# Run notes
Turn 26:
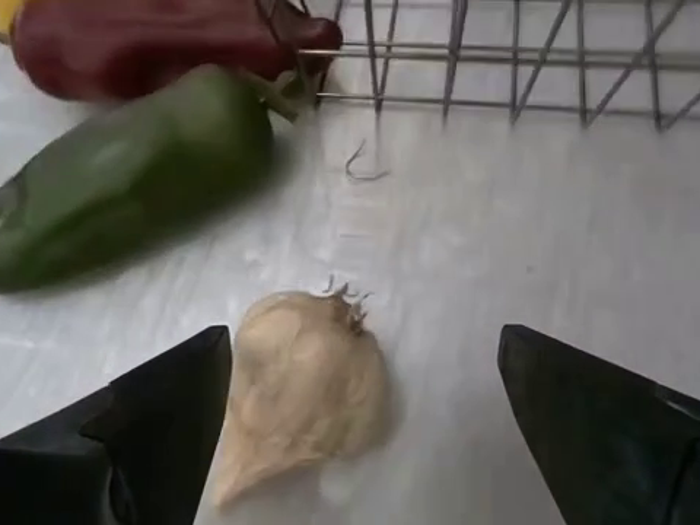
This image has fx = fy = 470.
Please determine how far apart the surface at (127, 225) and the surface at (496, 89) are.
148 mm
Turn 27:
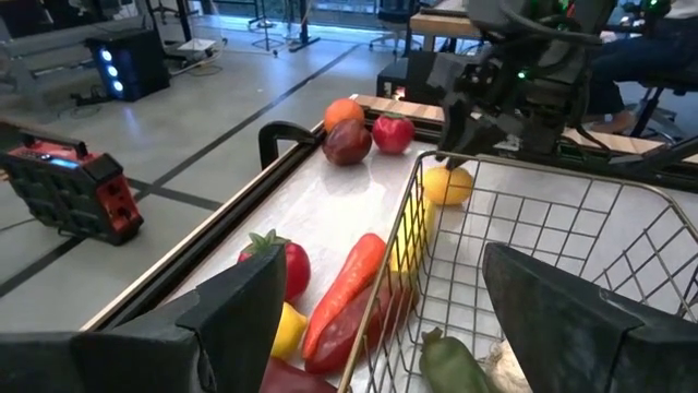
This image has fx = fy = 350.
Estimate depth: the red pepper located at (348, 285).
338 mm
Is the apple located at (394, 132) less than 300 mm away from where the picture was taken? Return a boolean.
false
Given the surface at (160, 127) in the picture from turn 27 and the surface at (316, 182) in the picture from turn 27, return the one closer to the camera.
the surface at (316, 182) in the picture from turn 27
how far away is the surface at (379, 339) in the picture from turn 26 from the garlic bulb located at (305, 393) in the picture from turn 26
52 mm
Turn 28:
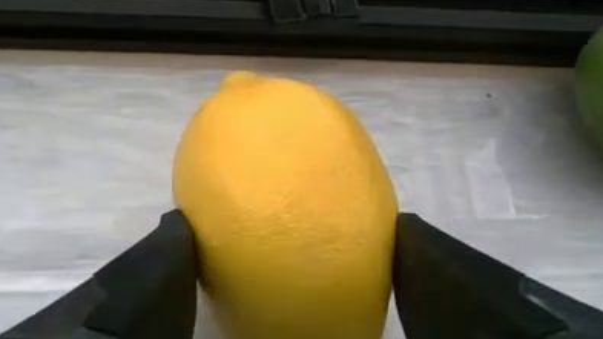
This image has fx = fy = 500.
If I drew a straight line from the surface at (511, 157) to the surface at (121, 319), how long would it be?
130 mm
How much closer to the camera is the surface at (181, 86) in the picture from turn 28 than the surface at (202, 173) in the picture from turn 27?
1967 mm
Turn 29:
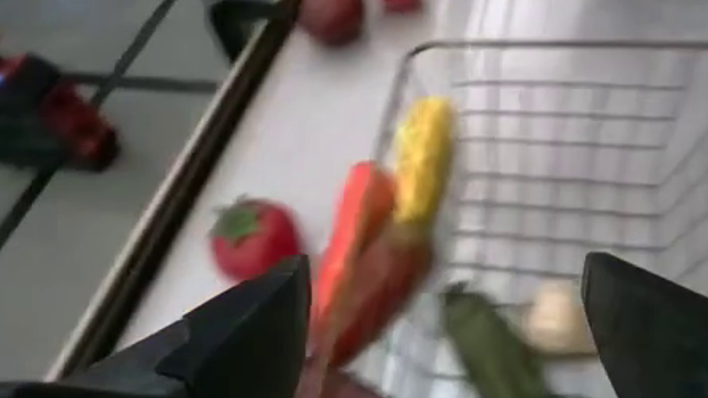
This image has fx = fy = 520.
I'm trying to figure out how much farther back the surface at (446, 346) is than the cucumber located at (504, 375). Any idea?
53 mm
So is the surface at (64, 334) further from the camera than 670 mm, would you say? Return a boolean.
true
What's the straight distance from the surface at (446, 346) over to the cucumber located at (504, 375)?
59 mm
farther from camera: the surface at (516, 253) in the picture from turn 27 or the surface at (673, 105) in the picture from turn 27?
the surface at (673, 105) in the picture from turn 27
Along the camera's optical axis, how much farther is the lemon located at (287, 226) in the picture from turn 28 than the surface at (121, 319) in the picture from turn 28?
30 mm
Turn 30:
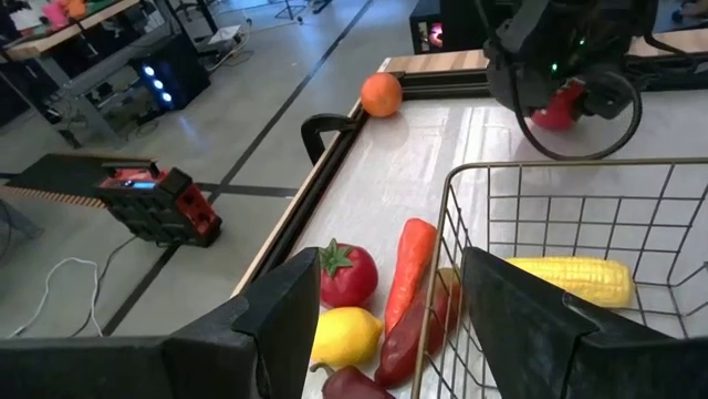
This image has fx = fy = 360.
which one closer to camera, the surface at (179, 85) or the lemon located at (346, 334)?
the lemon located at (346, 334)
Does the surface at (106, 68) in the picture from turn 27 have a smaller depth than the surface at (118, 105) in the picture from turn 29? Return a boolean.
false
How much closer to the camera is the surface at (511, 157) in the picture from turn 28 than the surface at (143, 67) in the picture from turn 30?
2777 mm
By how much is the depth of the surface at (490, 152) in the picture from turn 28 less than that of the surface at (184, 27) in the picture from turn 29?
2020 mm
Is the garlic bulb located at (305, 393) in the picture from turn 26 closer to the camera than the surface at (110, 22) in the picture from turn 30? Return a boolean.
true
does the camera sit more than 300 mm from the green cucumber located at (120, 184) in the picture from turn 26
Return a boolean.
false
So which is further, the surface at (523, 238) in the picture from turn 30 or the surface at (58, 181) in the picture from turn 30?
the surface at (58, 181) in the picture from turn 30
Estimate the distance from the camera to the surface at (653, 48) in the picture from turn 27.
1504 mm
